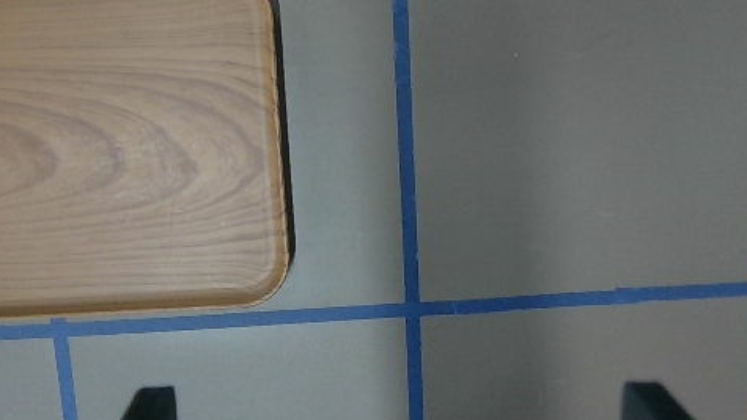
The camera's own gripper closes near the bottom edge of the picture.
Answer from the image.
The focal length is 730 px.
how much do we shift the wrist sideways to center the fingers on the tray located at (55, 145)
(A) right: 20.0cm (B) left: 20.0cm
(B) left: 20.0cm

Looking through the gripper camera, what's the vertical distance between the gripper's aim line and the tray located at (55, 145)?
up: 1.8cm

